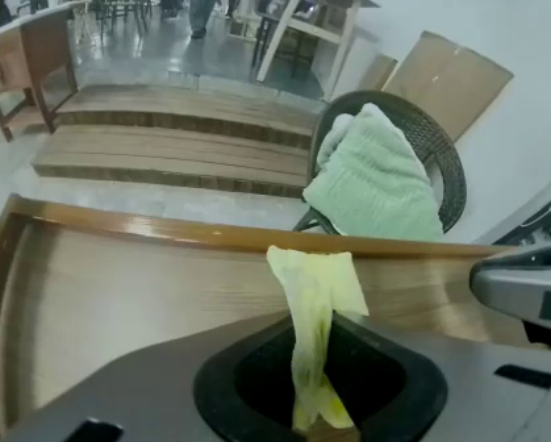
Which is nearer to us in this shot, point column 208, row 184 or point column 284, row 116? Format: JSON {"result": "point column 208, row 184"}
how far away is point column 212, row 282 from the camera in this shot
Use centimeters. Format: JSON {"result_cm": 10.7}
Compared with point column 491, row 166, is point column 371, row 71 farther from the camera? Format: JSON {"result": true}
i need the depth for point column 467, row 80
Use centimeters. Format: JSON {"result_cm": 44.6}
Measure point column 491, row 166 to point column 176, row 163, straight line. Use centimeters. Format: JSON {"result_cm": 128.4}
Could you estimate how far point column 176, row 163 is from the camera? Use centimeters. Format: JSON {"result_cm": 90.7}
